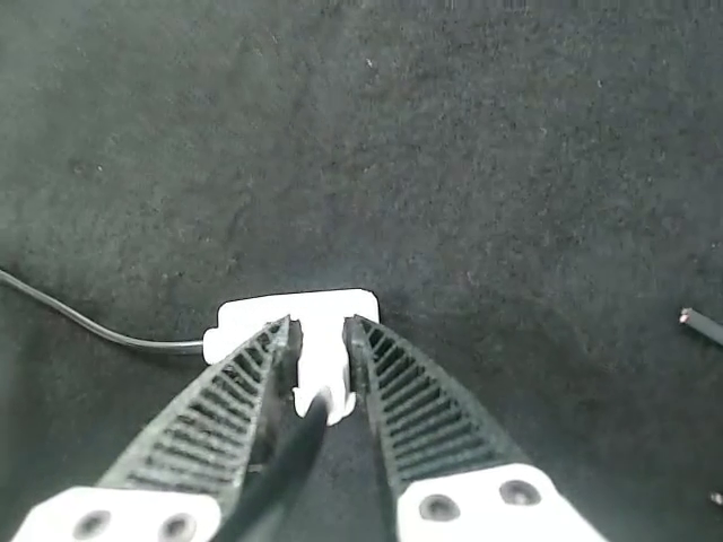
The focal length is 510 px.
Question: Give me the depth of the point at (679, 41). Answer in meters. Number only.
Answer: 0.182

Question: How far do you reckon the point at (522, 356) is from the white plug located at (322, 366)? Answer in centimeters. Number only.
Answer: 8.0

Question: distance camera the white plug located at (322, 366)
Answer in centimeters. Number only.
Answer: 12.5

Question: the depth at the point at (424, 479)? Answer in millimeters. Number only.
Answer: 84

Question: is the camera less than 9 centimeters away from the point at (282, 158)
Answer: nope

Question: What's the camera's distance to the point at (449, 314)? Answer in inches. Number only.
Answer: 7.0

